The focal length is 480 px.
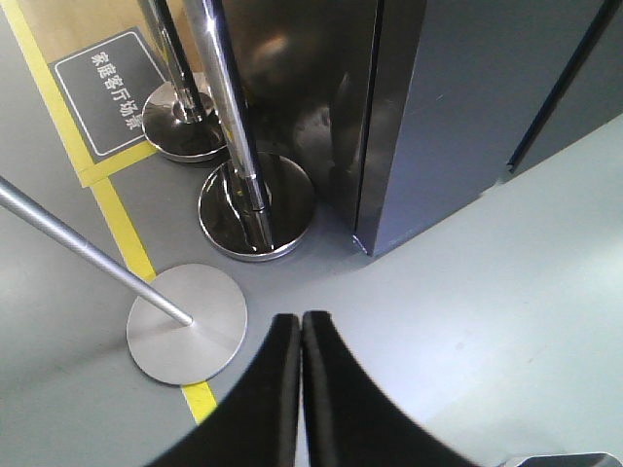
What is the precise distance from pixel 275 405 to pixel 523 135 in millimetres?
1051

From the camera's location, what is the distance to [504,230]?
3.870 ft

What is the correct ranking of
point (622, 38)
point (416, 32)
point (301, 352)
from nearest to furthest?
point (301, 352)
point (416, 32)
point (622, 38)

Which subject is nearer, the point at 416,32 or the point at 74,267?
the point at 416,32

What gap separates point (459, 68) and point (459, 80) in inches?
1.09

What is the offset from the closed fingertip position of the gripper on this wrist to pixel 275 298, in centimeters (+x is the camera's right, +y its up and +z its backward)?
(-6.0, -17.8, -103.4)

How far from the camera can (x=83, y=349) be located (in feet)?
3.731

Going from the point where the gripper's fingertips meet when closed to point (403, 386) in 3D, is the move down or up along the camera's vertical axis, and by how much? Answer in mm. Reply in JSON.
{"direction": "down", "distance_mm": 351}

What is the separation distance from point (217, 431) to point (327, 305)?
1087 millimetres

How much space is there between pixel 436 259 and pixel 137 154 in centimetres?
84.6

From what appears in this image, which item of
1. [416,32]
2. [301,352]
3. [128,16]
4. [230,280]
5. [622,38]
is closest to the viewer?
[301,352]

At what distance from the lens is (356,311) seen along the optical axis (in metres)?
1.125

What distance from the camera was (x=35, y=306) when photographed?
1190mm

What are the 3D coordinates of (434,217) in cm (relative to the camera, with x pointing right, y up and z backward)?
(31.8, -1.4, -114.5)

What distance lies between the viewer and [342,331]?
111.0 centimetres

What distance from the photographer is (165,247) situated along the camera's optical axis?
4.013 ft

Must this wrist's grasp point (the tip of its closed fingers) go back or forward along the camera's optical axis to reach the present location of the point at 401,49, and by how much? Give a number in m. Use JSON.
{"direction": "forward", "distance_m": 0.454}

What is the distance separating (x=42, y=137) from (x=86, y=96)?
0.172 m

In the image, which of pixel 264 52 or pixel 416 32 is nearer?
pixel 416 32

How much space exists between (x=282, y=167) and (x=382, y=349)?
0.503 meters

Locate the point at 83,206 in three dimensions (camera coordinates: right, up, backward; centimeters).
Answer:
(-57.9, 1.3, -129.0)

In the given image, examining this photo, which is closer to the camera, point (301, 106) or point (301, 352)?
point (301, 352)

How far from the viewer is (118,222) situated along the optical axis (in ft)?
4.135

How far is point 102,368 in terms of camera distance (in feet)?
3.659

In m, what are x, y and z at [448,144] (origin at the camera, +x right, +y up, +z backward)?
(0.256, 0.117, -0.838)

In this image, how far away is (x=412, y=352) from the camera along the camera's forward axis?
1079 mm

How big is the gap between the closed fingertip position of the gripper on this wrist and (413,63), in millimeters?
524
